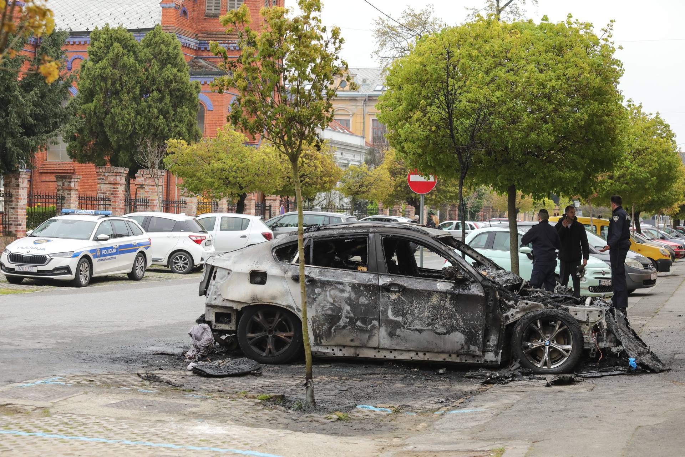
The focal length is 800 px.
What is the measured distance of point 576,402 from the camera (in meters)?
6.84

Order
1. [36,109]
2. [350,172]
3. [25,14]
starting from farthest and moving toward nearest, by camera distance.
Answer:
1. [350,172]
2. [36,109]
3. [25,14]

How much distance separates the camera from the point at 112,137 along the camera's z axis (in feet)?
134

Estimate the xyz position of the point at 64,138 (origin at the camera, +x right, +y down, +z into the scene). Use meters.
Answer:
(-10.89, -3.52, 31.28)

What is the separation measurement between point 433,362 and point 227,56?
3.98 m

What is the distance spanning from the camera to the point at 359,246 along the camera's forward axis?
909 centimetres

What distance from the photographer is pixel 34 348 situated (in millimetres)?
9539

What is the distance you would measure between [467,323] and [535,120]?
7.35m

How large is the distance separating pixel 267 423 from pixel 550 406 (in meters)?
2.38

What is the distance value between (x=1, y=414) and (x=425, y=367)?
4629 millimetres

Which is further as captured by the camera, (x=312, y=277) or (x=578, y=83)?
(x=578, y=83)

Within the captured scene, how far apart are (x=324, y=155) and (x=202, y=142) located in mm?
11202

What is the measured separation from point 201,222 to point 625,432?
836 inches

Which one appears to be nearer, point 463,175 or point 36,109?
point 463,175

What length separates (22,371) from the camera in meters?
8.12

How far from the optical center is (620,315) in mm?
9039

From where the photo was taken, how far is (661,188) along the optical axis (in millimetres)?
36250

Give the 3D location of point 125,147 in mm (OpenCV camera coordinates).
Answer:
(-11229, -4173, 41188)

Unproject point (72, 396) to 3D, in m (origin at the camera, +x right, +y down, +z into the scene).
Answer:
(-2.34, 1.46, 6.91)

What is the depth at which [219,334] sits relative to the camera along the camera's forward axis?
9570 millimetres

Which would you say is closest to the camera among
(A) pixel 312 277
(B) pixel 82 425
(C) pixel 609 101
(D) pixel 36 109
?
(B) pixel 82 425

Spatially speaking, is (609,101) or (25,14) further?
(609,101)

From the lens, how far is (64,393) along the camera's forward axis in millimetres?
7047
